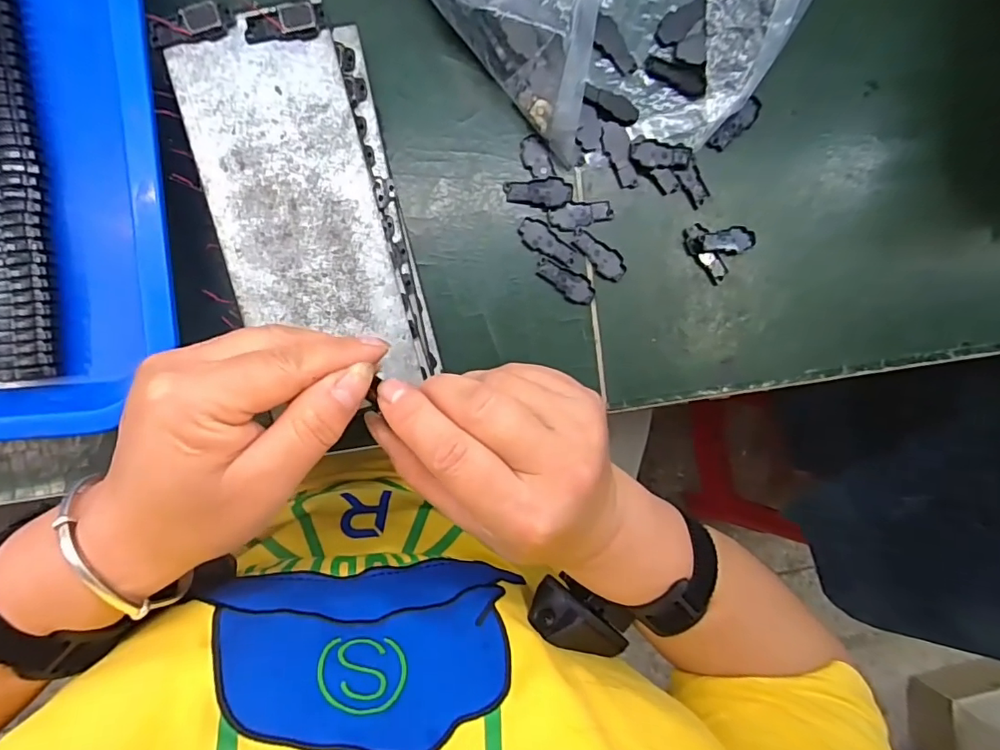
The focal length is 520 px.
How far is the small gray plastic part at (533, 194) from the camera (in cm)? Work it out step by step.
Opposite edges: (506, 199), (572, 191)
Real span ≈ 4.0 cm
Span in the image = sqrt((572 - 506)^2 + (199 - 191)^2) = 66 px
Distance from the camera = focal length * real span / span in the image = 520 * 4.0 / 66 = 31.5 cm
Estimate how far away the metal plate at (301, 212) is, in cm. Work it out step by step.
Opposite edges: (293, 0), (389, 377)
Real span ≈ 19.3 cm
Span in the image = sqrt((389 - 293)^2 + (377 - 0)^2) = 389 px
Distance from the camera = focal length * real span / span in the image = 520 * 19.3 / 389 = 25.8 cm
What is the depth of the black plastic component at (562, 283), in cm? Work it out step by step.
Opposite edges: (536, 269), (594, 297)
Real span ≈ 3.8 cm
Span in the image = sqrt((594 - 536)^2 + (297 - 269)^2) = 64 px
Distance from the camera = focal length * real span / span in the image = 520 * 3.8 / 64 = 30.9 cm
